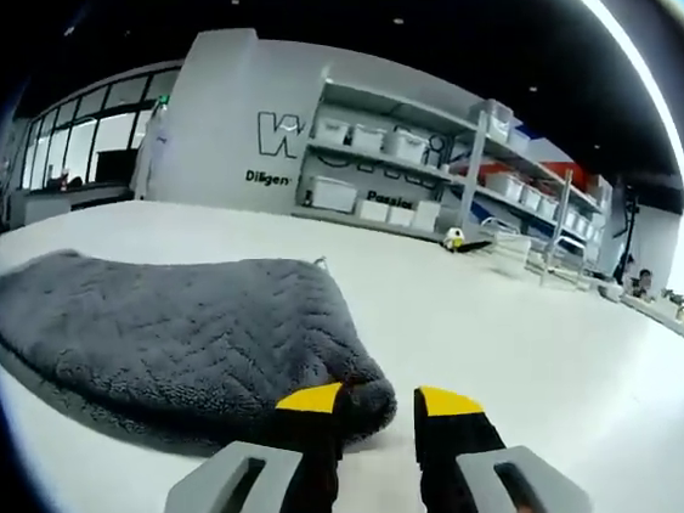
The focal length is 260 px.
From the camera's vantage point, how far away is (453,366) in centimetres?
19.2

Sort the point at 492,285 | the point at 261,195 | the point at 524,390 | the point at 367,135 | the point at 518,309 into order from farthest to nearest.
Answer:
the point at 261,195 → the point at 367,135 → the point at 492,285 → the point at 518,309 → the point at 524,390

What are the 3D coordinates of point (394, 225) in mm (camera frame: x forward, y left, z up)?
(2175, -447, 270)

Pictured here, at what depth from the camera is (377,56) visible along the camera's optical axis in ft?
7.330

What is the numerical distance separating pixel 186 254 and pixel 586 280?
1.342 metres

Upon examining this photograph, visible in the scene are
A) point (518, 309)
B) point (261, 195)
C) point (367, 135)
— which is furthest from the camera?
point (261, 195)

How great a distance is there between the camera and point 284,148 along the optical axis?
2.421 metres

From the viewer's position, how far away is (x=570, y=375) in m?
0.173

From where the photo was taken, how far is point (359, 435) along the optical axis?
0.363 ft

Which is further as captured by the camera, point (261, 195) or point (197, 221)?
point (261, 195)

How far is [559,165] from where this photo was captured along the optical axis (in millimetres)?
2742

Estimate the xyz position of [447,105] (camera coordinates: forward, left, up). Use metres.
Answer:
(2.439, -1.163, 1.801)

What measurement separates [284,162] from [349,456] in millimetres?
2650

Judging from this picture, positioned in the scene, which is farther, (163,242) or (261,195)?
(261,195)

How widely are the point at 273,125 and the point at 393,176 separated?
1.374 meters

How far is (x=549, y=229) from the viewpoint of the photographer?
2.774 m

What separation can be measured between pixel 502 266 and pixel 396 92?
99.30 inches

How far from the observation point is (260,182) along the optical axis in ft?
8.126

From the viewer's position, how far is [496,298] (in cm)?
41.0

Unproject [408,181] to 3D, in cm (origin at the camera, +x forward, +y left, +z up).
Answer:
(263.5, -70.6, 81.8)

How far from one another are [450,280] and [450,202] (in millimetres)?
2521

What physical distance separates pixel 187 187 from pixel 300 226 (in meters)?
2.281

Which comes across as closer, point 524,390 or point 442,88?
point 524,390
